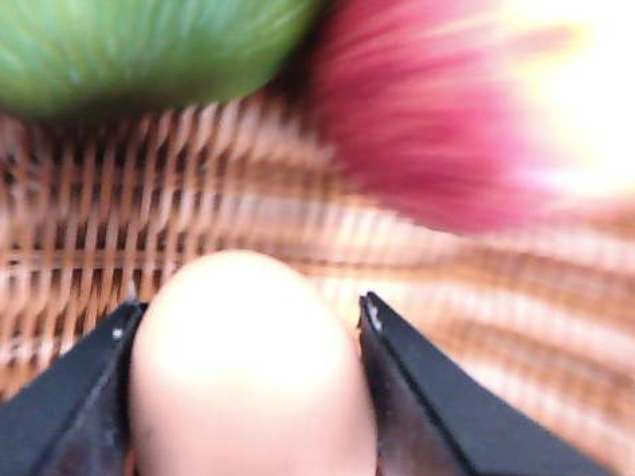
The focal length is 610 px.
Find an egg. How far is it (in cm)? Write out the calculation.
Pixel: (249, 397)
Endpoints: (130, 371), (363, 371)
Span in the image = 363 - 130 = 233 px
Real span ≈ 4.0 cm
Depth = focal length · real span / span in the image = 610 · 4.0 / 233 = 10.5 cm
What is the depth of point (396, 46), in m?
0.103
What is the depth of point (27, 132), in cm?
15.5
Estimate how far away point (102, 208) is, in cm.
16.1
